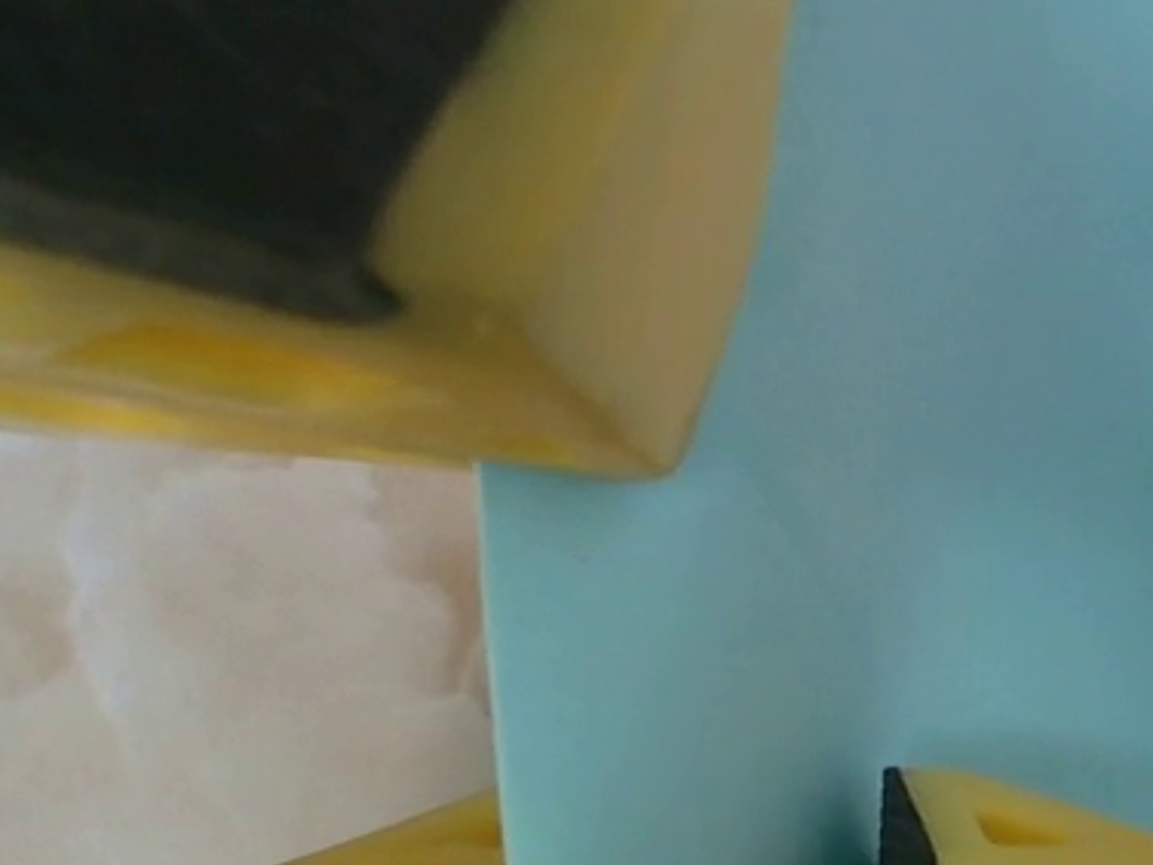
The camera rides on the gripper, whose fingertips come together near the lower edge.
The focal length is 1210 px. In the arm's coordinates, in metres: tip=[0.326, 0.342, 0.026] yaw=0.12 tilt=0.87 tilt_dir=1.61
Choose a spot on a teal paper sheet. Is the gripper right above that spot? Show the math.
Teal paper sheet: at (1120, 197)
Spot straight below the gripper: (756, 827)
Offset right in the image: about 0.041 m
Offset up in the image: about 0.066 m
Image right, in the arm's axes = (cos(yaw), sin(yaw)) = (cos(0.12), sin(0.12)) = (0.993, 0.120)
Image up, in the arm's axes = (-sin(yaw), cos(yaw)) = (-0.120, 0.993)
Move = offset right * image right + offset up * image up = 0.041 * (0.993, 0.120) + 0.066 * (-0.120, 0.993) = (0.033, 0.070) m
New position = tip + move = (0.326, 0.342) + (0.033, 0.070) = (0.359, 0.412) m
Distance to move = sqrt(0.033^2 + 0.070^2) = 0.077 m
Lined up (within 0.02 m)? 0.077 >= 0.02, so no
